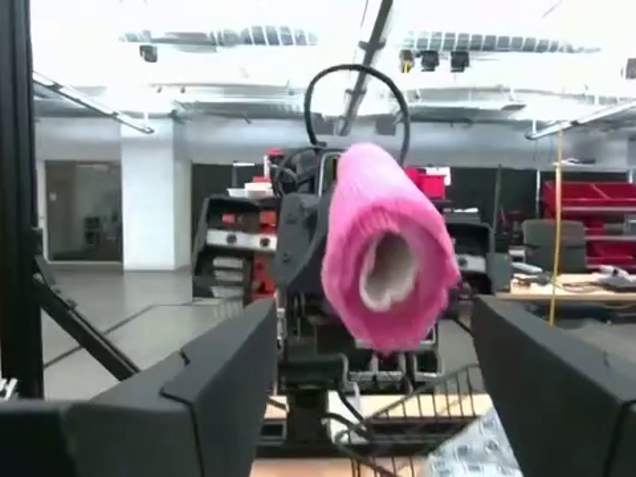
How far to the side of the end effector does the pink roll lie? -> Right 6 millimeters.
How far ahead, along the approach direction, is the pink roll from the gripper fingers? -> Approximately 10 millimeters.
